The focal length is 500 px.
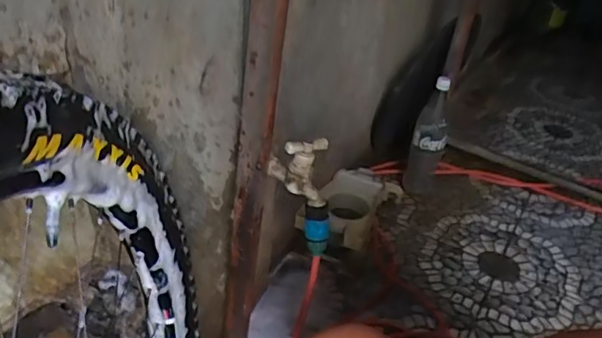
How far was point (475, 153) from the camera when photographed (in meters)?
1.547

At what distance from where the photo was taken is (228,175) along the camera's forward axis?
28.58 inches

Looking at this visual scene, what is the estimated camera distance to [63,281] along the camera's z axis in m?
0.611

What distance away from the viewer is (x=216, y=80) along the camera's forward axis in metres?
0.627

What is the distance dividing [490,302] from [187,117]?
0.785 m

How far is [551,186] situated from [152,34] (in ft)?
4.251

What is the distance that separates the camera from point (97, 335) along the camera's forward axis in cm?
61.6

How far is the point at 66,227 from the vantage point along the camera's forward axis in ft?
1.944

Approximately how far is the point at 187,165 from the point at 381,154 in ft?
3.058

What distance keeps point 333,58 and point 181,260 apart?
68.2 centimetres

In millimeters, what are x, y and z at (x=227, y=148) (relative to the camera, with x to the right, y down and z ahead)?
(-102, -28, 699)

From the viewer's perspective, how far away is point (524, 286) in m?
1.110

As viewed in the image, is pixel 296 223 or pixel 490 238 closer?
pixel 296 223

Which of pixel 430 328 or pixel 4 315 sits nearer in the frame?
pixel 4 315

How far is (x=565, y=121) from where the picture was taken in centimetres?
183.6

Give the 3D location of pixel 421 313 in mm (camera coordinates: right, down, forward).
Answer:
(248, 297, 1035)

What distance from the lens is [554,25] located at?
8.520 ft

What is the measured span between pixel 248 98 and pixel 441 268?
0.733 m

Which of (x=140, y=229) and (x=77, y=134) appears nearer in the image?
(x=77, y=134)

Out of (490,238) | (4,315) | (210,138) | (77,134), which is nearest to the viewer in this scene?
(77,134)

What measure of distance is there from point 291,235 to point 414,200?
1.313 ft

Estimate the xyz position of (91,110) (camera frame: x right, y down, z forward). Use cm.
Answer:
(-14.5, -4.0, 34.8)

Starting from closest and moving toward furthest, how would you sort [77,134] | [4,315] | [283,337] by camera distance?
[77,134]
[4,315]
[283,337]
